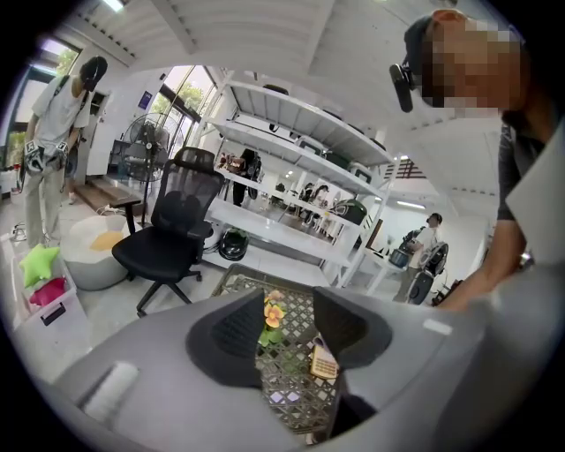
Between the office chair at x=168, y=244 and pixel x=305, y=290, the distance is 36.9 inches.
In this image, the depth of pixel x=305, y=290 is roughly 24.3 inches.
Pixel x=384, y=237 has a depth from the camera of 178.4 inches.
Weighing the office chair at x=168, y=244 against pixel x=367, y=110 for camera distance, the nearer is the office chair at x=168, y=244.
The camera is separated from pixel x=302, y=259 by 79.8 inches.
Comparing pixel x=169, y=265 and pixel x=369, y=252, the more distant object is pixel x=369, y=252.
